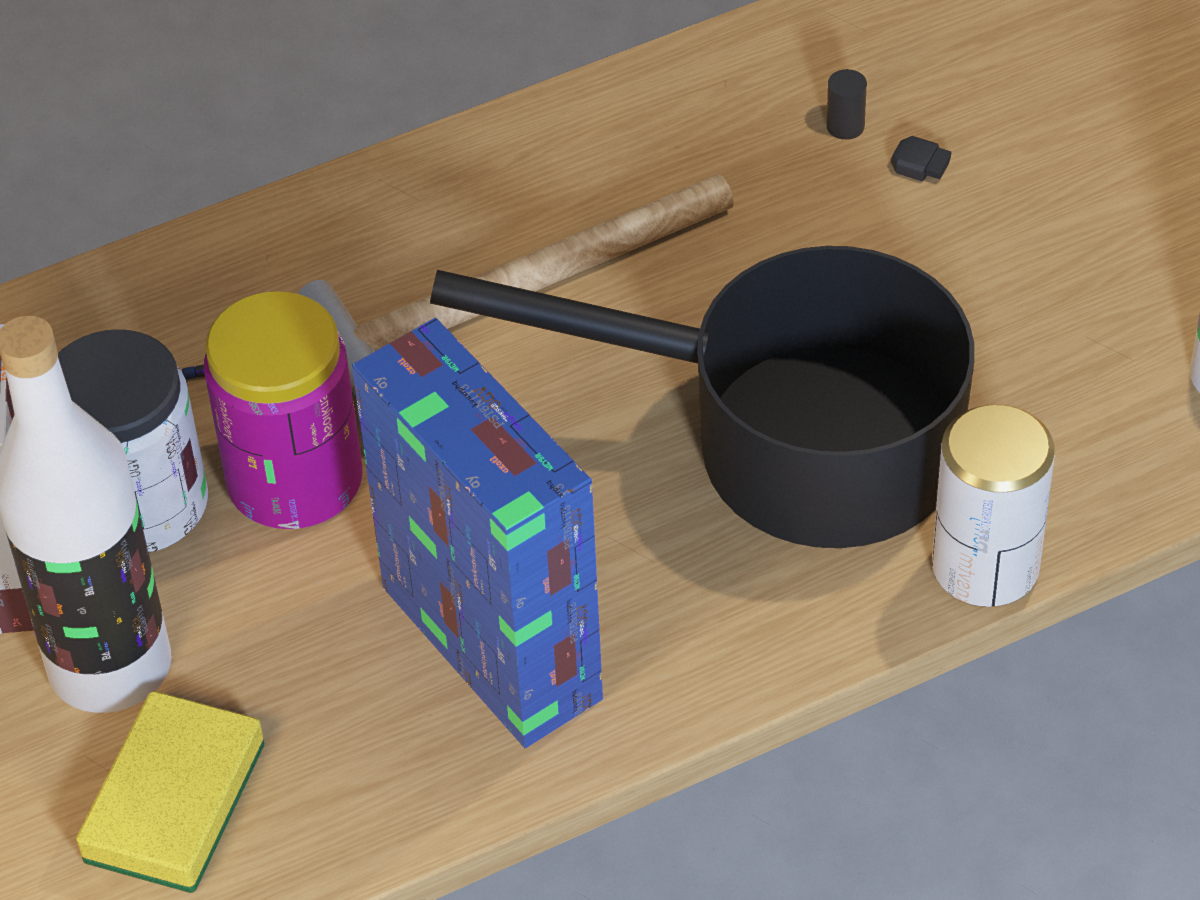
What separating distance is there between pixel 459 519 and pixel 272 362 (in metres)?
0.194

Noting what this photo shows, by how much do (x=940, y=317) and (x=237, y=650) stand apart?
484 mm

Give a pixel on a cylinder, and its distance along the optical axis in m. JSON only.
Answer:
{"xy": [846, 104], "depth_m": 2.168}

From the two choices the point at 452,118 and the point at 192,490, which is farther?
the point at 452,118

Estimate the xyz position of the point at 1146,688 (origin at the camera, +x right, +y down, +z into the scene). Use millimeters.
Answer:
(477, 208, 2776)

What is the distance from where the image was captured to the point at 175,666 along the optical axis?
1.932 meters

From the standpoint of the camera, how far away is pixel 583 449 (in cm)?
202.9

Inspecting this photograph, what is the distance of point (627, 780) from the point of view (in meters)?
1.871

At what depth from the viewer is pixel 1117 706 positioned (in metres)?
2.765

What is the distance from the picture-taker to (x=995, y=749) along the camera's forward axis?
2.741 meters

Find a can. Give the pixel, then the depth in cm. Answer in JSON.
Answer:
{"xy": [992, 504], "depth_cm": 185.8}

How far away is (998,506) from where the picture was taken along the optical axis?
6.101 ft

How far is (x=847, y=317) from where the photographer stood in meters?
2.050

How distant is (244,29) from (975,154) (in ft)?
4.369

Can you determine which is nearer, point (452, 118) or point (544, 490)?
point (544, 490)

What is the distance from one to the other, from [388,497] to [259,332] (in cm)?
13.8

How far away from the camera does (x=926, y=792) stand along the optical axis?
2.715m

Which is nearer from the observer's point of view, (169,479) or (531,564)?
(531,564)

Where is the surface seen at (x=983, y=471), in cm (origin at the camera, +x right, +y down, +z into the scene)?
(22.3, 1.3, 185.3)
